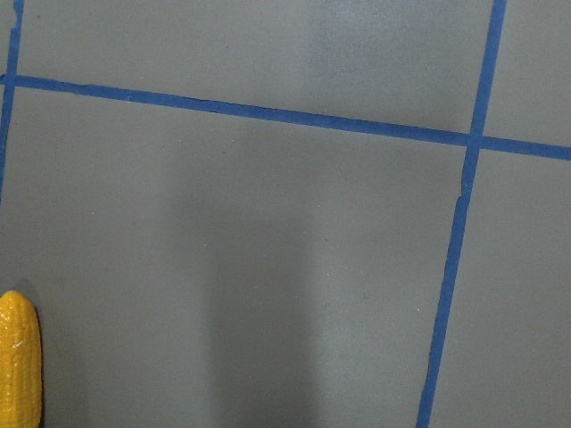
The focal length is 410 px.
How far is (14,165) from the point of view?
0.366 metres

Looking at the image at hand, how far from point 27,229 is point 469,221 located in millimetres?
379

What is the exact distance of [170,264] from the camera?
13.99 inches

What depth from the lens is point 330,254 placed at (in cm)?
34.0

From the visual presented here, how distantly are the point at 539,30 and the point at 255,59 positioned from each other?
0.724 ft

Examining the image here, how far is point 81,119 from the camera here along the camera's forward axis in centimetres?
35.7

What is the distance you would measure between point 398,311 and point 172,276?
19.2 centimetres

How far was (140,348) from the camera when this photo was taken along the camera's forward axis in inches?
14.26

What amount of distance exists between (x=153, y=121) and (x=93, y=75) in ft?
0.219

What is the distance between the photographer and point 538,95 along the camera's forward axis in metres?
0.316

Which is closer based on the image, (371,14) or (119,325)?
(371,14)

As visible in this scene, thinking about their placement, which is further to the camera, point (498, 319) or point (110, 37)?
point (110, 37)

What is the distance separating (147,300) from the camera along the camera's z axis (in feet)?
1.179

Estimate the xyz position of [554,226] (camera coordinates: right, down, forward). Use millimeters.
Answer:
(208, 10, 320)

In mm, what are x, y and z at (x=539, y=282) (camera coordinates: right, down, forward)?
(199, 55, 324)

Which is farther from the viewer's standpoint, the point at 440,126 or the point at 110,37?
the point at 110,37

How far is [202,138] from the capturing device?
34.7 cm

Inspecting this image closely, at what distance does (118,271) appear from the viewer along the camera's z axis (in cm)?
36.1

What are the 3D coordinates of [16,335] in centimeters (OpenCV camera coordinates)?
(-22.4, 10.2, 34.1)

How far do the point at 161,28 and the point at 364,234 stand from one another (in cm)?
24.2

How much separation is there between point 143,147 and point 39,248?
5.21 inches
